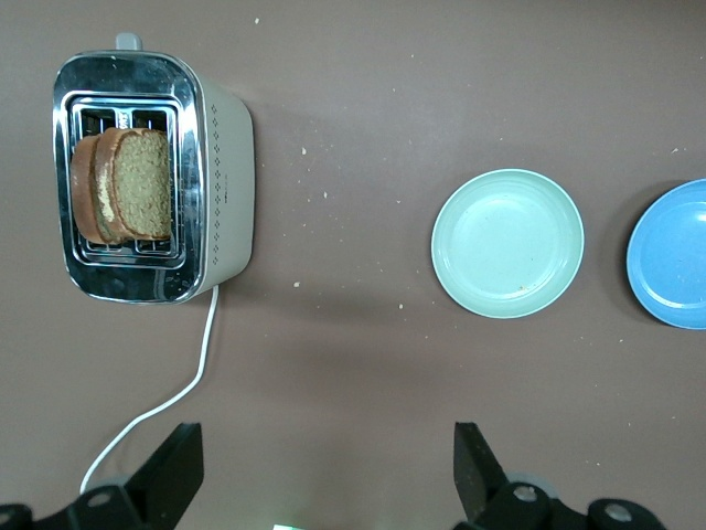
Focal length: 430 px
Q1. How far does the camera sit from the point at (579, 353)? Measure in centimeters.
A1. It's 60.0 cm away.

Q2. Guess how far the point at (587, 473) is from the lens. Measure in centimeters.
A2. Close to 63.0 cm.

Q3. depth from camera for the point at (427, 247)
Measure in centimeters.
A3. Roughly 59.1 cm.

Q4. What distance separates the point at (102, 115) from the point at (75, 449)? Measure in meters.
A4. About 0.554 m, straight-line.

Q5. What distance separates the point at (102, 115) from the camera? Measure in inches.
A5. Roughly 16.7 in.

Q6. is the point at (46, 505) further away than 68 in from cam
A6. nope

